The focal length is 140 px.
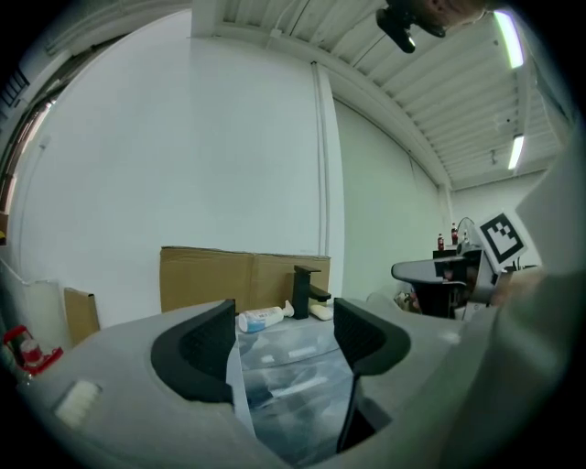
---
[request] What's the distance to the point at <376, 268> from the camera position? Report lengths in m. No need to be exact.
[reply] 1.03
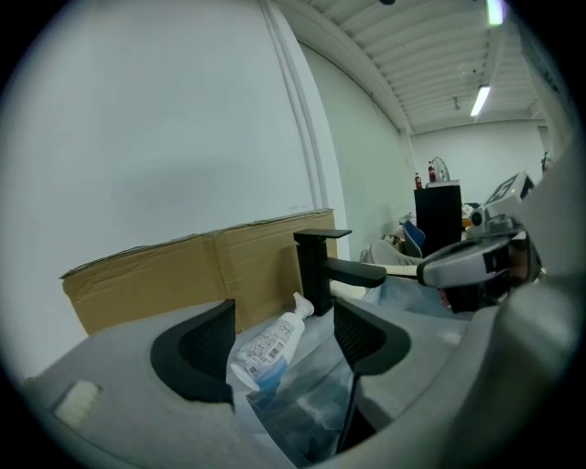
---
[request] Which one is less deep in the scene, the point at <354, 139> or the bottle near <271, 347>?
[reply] bottle near <271, 347>
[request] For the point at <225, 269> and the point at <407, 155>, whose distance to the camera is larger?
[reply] point at <407, 155>
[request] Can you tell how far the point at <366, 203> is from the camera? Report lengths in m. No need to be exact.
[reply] 1.05
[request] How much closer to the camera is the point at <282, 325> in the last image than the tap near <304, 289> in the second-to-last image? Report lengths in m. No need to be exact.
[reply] 0.23
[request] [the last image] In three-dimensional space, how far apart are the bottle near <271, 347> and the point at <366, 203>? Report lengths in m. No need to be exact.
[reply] 1.19
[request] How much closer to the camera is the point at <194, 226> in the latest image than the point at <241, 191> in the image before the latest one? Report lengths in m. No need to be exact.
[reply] 0.26
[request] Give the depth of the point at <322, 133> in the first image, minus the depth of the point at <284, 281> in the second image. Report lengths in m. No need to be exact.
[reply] 0.37
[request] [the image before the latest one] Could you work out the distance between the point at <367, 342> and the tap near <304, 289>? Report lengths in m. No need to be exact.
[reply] 0.38
